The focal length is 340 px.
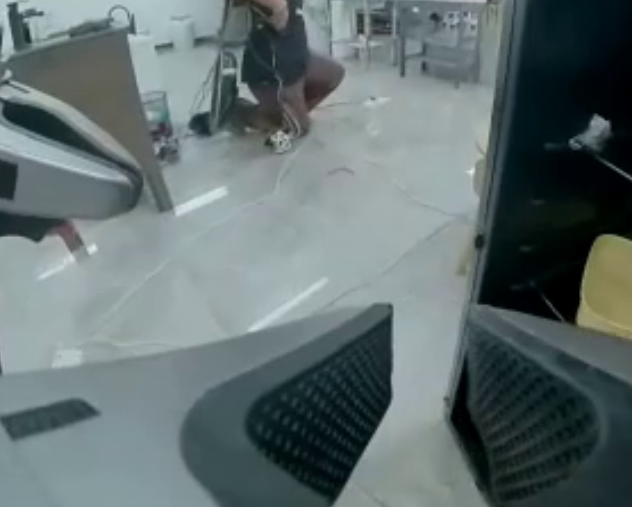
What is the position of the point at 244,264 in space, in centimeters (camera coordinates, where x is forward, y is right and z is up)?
(122.6, -23.9, -4.1)

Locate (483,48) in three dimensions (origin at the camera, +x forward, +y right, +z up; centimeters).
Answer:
(238.1, 140.0, 176.0)

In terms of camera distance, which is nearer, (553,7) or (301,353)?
(301,353)

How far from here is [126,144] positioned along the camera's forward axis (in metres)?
1.270

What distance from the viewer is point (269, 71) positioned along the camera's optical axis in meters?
1.663

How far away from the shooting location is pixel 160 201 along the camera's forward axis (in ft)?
4.848

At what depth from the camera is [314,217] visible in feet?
4.482

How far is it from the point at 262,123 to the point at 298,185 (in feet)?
2.050

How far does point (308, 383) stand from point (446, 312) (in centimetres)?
94.0

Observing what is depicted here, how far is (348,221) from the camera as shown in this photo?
1320 millimetres

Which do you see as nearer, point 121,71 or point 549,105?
point 549,105

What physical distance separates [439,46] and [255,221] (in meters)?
2.411

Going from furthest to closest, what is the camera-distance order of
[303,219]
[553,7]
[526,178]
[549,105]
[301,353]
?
1. [303,219]
2. [526,178]
3. [549,105]
4. [553,7]
5. [301,353]

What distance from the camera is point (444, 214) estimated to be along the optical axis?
1253 millimetres

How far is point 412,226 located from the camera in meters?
1.238

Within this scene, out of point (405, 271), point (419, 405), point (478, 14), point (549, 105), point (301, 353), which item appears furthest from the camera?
point (478, 14)

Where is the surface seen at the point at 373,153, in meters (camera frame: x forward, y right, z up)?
(1.702, 0.283, 0.504)

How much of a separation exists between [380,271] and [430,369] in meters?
0.363

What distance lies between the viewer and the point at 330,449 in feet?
0.327

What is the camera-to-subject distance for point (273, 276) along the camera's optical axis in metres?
1.169

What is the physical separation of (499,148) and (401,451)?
68.7 cm

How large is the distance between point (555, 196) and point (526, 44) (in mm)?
186

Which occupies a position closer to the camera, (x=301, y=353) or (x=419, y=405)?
(x=301, y=353)
